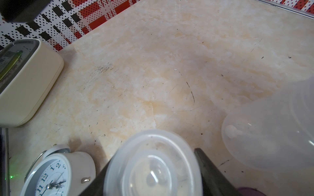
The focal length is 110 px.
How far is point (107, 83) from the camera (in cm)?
26.9
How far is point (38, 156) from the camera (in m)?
0.22
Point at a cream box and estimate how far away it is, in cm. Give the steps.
Location: (33, 81)
Opposite edges: (31, 38), (31, 117)
Apparent size = 117 − 38 = 79 px
Actual size ≈ 17.8 cm
Depth = focal length × actual size ÷ apparent size = 110 × 17.8 ÷ 79 = 24.8 cm
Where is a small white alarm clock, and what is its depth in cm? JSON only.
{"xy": [51, 178], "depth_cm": 15.8}
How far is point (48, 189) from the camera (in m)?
0.15
